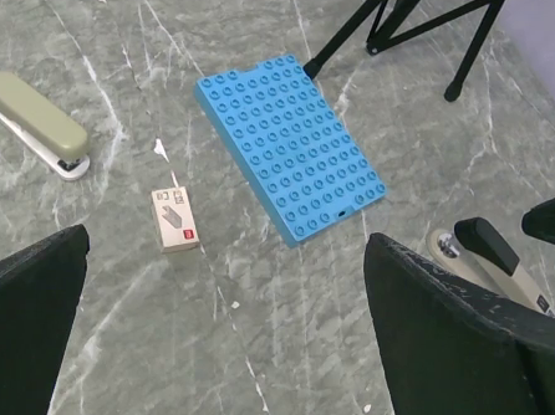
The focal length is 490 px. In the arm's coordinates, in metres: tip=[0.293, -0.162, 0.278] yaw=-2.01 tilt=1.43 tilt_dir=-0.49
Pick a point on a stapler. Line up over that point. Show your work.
Stapler: at (36, 121)
Spot straight below the gripper: (122, 377)
Offset right in the image ≈ -0.099 m
Offset up in the image ≈ 0.179 m
Image right, in the arm's axes = (cos(yaw), sin(yaw)) = (cos(-2.01), sin(-2.01)) = (-0.425, -0.905)
Image up, in the arm's axes = (-sin(yaw), cos(yaw)) = (0.905, -0.425)
Move = offset right × image right + offset up × image up = -0.099 × (-0.425, -0.905) + 0.179 × (0.905, -0.425) = (0.204, 0.014) m
Goal = tip + move = (0.293, -0.162) + (0.204, 0.014) = (0.497, -0.148) m
Length of the move = √(0.204² + 0.014²) = 0.204 m
Lined up to begin with (within 0.02 m)? 0.204 ≥ 0.02, so no
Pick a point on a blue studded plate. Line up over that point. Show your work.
Blue studded plate: at (296, 154)
Spot straight below the gripper: (122, 377)
Offset right in the image ≈ 0.139 m
Offset up in the image ≈ 0.215 m
Image right, in the arm's axes = (cos(yaw), sin(yaw)) = (cos(-2.01), sin(-2.01)) = (-0.425, -0.905)
Image up, in the arm's axes = (-sin(yaw), cos(yaw)) = (0.905, -0.425)
Move = offset right × image right + offset up × image up = 0.139 × (-0.425, -0.905) + 0.215 × (0.905, -0.425) = (0.136, -0.217) m
Goal = tip + move = (0.293, -0.162) + (0.136, -0.217) = (0.429, -0.379) m
Length of the move = √(0.136² + (-0.217)²) = 0.256 m
Lined up to begin with (within 0.02 m)? 0.256 ≥ 0.02, so no
